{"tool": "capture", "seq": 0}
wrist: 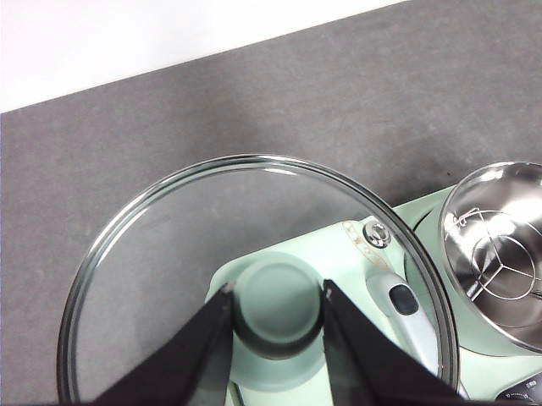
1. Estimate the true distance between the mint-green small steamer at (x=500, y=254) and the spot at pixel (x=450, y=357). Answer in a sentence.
The real-world distance between the mint-green small steamer at (x=500, y=254) and the spot at pixel (x=450, y=357) is approximately 272 mm.
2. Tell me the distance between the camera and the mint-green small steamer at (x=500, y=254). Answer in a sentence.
In this image, the depth of the mint-green small steamer at (x=500, y=254) is roughly 380 mm.
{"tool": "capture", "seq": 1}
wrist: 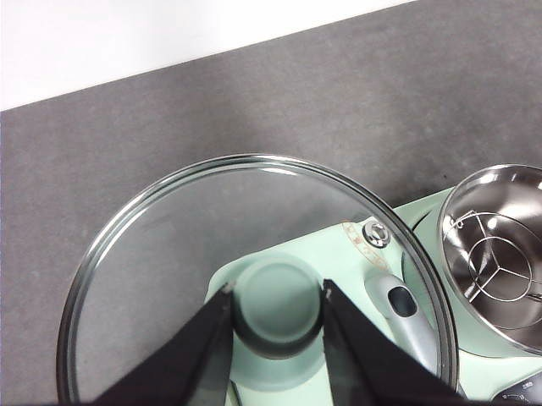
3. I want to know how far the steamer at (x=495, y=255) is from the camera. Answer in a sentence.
The z-distance from the camera to the steamer at (x=495, y=255) is 383 mm.
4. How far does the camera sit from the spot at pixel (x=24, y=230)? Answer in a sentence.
The photo places the spot at pixel (x=24, y=230) at a depth of 436 mm.
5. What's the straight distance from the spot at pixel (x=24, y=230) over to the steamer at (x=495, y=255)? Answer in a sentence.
Between the spot at pixel (x=24, y=230) and the steamer at (x=495, y=255), the distance is 504 mm.
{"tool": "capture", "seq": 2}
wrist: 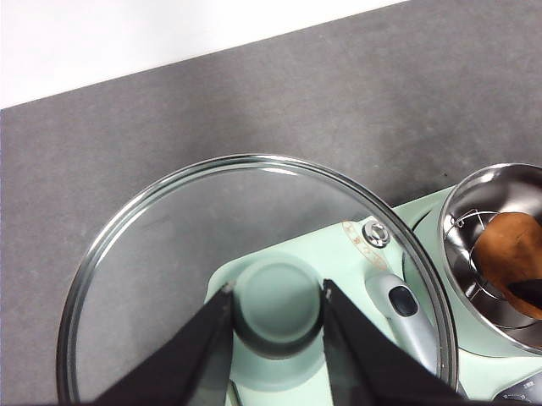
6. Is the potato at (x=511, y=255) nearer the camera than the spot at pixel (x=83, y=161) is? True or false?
True
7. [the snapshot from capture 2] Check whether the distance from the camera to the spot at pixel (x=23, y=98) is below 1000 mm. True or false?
True
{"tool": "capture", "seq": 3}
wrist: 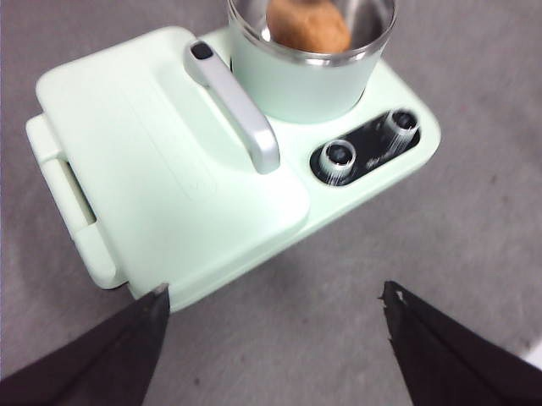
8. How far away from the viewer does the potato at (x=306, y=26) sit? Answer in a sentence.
The depth of the potato at (x=306, y=26) is 356 mm.
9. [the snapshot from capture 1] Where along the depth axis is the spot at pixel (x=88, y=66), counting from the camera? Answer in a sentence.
Seen from the camera, the spot at pixel (x=88, y=66) lies at a depth of 486 mm.
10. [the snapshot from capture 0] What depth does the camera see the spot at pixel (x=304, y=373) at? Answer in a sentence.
The spot at pixel (x=304, y=373) is at a depth of 126 mm.
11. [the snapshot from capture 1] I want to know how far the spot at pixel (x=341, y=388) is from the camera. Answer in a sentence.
Judging by eye, the spot at pixel (x=341, y=388) is 98 mm from the camera.
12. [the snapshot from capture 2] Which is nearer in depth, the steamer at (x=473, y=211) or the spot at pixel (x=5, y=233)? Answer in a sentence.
Of the steamer at (x=473, y=211) and the spot at pixel (x=5, y=233), the one in front from the camera's view is the steamer at (x=473, y=211).
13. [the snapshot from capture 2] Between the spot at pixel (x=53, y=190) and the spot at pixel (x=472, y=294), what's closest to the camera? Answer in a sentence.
Of the spot at pixel (x=53, y=190) and the spot at pixel (x=472, y=294), the shallower in depth is the spot at pixel (x=472, y=294).
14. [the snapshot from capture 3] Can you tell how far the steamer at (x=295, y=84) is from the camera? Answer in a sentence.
Seen from the camera, the steamer at (x=295, y=84) lies at a depth of 351 mm.
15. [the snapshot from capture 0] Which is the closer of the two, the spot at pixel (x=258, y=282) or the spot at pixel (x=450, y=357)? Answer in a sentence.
Between the spot at pixel (x=258, y=282) and the spot at pixel (x=450, y=357), the lens is nearest to the spot at pixel (x=258, y=282).
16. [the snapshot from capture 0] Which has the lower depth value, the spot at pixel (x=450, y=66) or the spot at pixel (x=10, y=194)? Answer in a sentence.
Of the spot at pixel (x=450, y=66) and the spot at pixel (x=10, y=194), the lower depth value goes to the spot at pixel (x=10, y=194).
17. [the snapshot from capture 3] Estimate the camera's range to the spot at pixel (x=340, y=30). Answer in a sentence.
The distance between the lens and the spot at pixel (x=340, y=30) is 362 mm.
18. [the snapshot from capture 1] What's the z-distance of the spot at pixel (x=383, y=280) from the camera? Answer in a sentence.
The spot at pixel (x=383, y=280) sits 314 mm from the camera.
